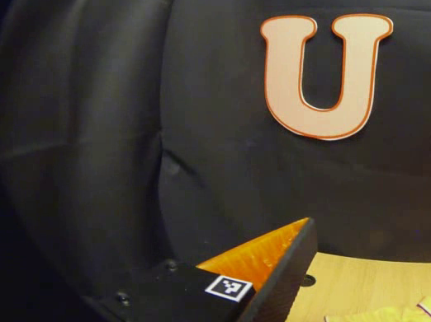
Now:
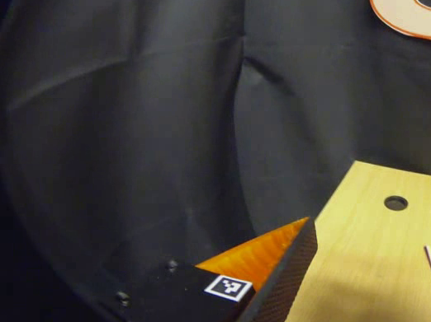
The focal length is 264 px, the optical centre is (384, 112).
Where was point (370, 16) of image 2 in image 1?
[268, 114]
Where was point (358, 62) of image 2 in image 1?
[261, 156]
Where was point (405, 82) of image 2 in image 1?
[302, 176]
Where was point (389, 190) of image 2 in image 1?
hidden
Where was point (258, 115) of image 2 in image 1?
[180, 202]
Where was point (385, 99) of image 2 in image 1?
[287, 191]
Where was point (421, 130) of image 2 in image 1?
[324, 219]
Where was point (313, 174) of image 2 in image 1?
hidden
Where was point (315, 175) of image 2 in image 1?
hidden
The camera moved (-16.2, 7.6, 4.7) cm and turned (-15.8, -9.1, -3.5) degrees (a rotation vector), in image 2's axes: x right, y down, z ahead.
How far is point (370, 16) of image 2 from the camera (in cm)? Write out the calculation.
Match in image 1: (268, 114)
Lens distortion: too large to triangulate
Estimated depth ~ 60.0 cm
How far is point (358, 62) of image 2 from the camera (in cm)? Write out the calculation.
Match in image 1: (261, 156)
Lens distortion: too large to triangulate
Estimated depth ~ 65.8 cm
